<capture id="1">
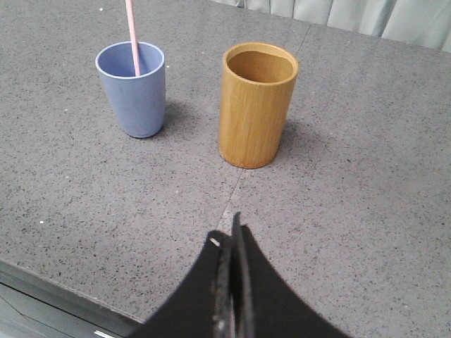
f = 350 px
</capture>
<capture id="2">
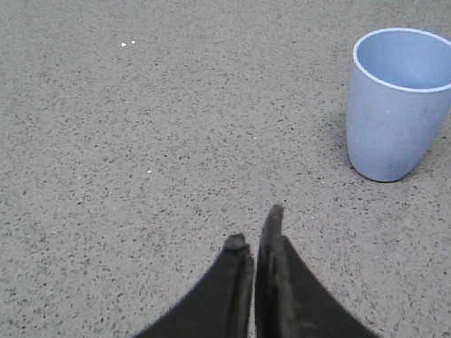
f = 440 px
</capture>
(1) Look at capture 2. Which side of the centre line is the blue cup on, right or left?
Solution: Right.
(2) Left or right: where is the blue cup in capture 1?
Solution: Left.
